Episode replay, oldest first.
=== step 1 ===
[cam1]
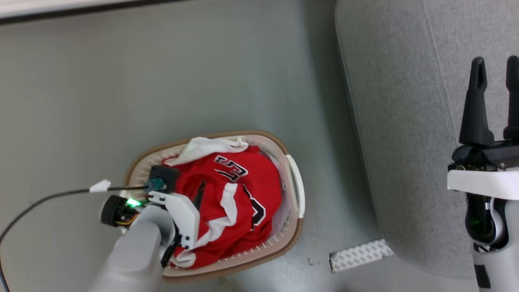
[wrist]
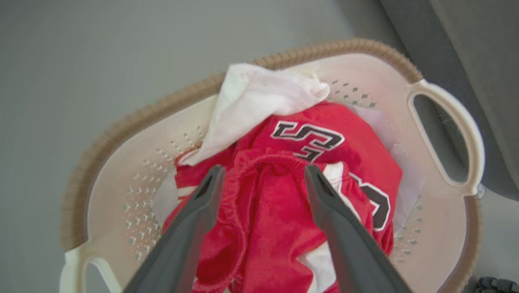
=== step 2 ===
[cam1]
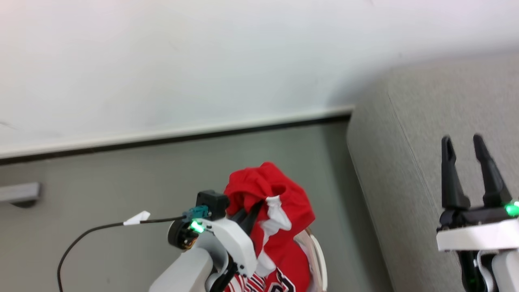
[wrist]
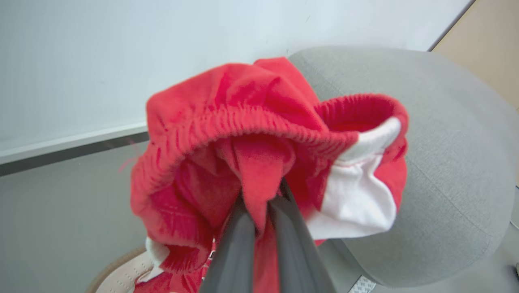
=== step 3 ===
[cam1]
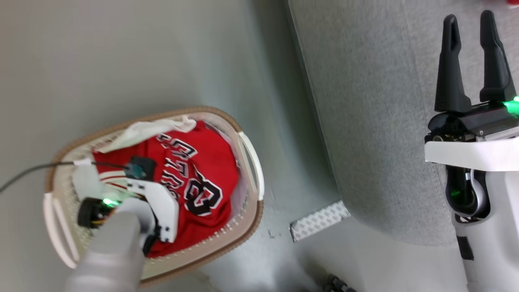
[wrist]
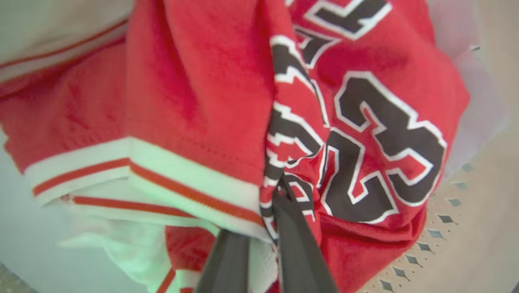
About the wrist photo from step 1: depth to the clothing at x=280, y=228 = 6 inches
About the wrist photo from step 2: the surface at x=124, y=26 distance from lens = 13 inches
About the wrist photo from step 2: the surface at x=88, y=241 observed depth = 15 inches
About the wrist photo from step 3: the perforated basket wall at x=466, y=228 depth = 4 inches
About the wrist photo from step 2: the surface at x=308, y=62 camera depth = 17 inches
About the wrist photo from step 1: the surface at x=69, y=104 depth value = 9 inches
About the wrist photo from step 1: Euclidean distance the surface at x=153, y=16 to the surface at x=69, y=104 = 7 inches
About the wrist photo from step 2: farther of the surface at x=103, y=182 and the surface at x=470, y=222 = the surface at x=103, y=182
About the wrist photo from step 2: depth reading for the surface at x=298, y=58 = 18 inches
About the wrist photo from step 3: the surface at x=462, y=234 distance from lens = 4 inches
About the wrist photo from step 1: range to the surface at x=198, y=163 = 7 inches
